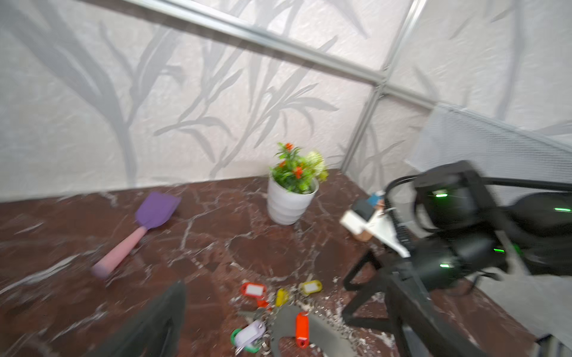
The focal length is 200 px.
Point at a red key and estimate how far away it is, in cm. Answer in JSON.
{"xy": [302, 324], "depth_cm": 35.8}
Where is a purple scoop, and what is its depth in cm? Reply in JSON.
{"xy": [159, 205], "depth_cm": 46.2}
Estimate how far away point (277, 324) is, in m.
0.352
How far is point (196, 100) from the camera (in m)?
0.509
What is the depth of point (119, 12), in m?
0.367
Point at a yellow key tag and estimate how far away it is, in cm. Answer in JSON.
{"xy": [310, 286], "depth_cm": 42.1}
